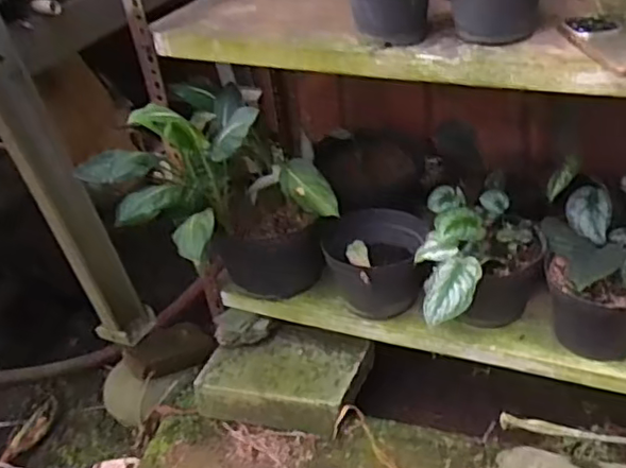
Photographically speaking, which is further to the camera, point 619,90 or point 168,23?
point 168,23

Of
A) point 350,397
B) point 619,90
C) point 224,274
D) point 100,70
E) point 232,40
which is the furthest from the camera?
point 100,70

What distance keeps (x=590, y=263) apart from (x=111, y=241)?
2.772 feet

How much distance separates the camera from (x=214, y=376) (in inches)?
45.27

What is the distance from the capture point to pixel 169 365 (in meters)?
1.291

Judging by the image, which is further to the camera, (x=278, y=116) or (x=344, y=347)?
(x=278, y=116)

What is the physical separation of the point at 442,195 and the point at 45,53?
0.704m

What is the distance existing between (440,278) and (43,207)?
2.286ft

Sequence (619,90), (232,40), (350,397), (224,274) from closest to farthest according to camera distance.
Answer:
(619,90), (232,40), (350,397), (224,274)

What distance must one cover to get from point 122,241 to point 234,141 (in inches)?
19.49

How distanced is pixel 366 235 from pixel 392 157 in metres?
0.178

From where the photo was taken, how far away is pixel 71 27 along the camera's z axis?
1250 millimetres

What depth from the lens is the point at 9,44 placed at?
1.064m

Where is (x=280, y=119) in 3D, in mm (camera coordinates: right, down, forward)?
(-67, -237, 1410)

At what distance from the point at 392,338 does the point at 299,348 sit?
0.189m

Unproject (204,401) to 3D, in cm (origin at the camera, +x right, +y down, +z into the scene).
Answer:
(-18.8, 29.3, 115.4)

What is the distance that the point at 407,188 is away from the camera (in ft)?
4.367

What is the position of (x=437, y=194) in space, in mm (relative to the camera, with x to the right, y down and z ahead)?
(196, -61, 1035)

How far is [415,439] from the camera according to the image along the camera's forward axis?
41.63 inches

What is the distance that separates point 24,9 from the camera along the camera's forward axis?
43.59 inches

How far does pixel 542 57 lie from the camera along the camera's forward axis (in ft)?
2.434

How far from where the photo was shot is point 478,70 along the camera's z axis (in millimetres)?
771

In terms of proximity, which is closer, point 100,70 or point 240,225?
point 240,225
